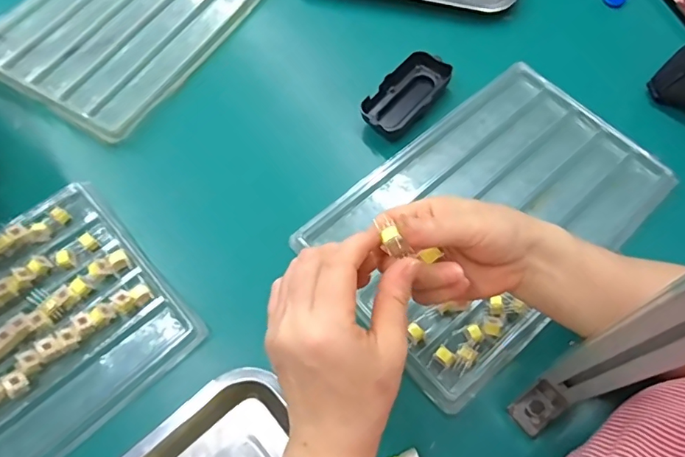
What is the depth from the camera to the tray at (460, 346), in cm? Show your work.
Opposite edges: (406, 371), (640, 146)
True size parallel to the image plane ≈ 31.0 cm
Apparent size = √((640 - 406)² + (371 - 146)²) = 325 px
Focal length ≈ 500 px
Depth = focal length × true size / apparent size = 500 × 31.0 / 325 = 47.7 cm
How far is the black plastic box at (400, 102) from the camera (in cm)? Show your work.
Opposite edges: (439, 58), (372, 128)
True size parallel to the image plane ≈ 10.3 cm
Apparent size = √((439 - 372)² + (128 - 58)²) = 97 px
Depth = focal length × true size / apparent size = 500 × 10.3 / 97 = 53.1 cm
